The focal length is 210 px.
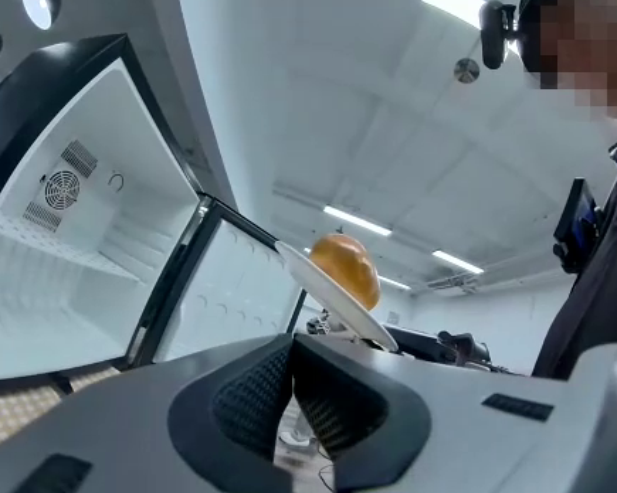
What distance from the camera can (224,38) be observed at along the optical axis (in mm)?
1088

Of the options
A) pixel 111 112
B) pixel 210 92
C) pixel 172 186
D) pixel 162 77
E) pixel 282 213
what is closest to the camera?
pixel 111 112

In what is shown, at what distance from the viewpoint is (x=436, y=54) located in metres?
1.607

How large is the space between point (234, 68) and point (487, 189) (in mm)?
4006

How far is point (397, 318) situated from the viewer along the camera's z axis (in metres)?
6.646

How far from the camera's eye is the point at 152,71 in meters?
1.908

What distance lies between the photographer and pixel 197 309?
1.544 ft

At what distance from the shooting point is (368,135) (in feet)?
9.609

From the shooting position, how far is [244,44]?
1354 millimetres

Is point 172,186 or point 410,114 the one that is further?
point 410,114

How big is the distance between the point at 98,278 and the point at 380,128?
10.966ft

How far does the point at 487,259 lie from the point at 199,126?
20.969ft

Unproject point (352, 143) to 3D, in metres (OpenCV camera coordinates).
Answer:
(0.722, -1.620, 3.156)

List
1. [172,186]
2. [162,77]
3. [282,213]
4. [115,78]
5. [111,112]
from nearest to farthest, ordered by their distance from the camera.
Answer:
1. [115,78]
2. [111,112]
3. [172,186]
4. [162,77]
5. [282,213]

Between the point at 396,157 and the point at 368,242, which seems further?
the point at 368,242

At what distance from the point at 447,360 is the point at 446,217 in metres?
4.659

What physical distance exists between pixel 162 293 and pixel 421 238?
5420 mm

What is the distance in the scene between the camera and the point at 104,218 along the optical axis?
0.400 m

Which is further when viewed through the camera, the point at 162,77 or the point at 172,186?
the point at 162,77

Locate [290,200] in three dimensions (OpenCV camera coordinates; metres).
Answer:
(-0.427, -1.085, 4.935)

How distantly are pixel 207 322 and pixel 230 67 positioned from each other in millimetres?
1921

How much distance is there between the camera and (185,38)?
79.2 centimetres

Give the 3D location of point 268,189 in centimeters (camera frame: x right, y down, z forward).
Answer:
(-82.9, -121.0, 433.8)
